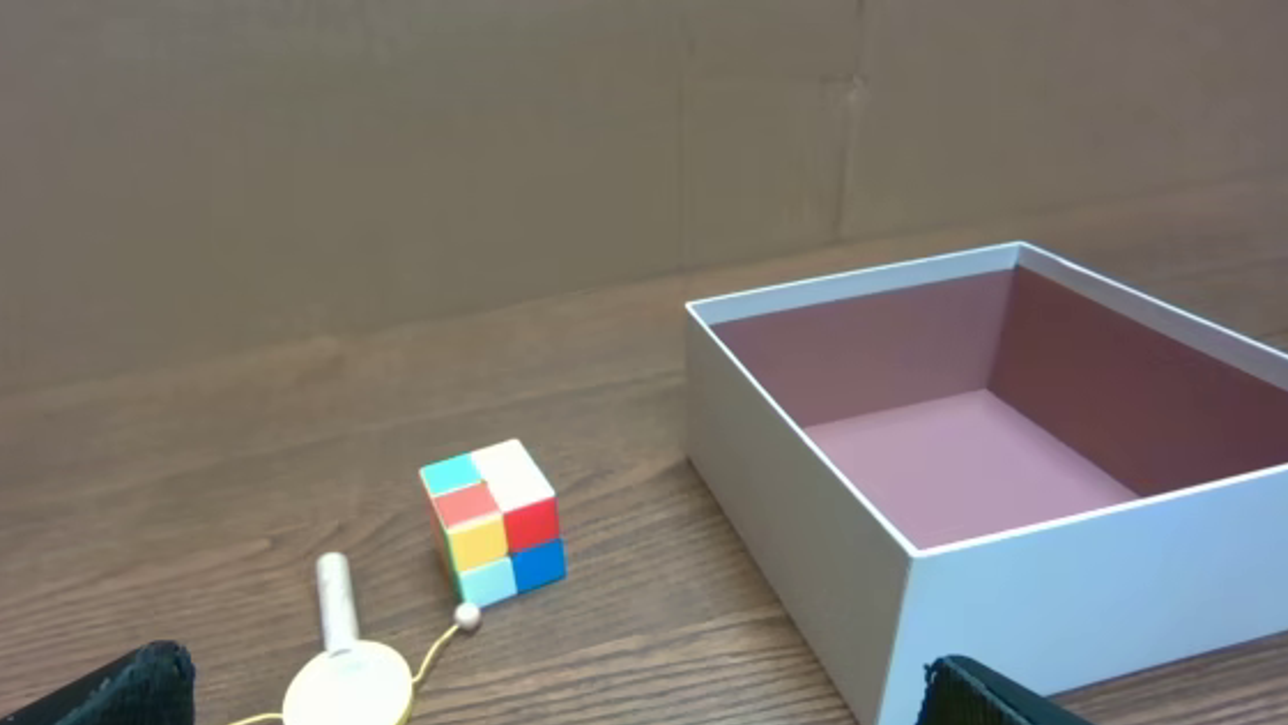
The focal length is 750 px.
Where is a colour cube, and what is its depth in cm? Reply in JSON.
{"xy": [491, 493], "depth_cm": 32.4}
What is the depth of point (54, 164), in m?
0.498
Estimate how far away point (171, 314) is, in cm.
56.5
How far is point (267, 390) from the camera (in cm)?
53.3
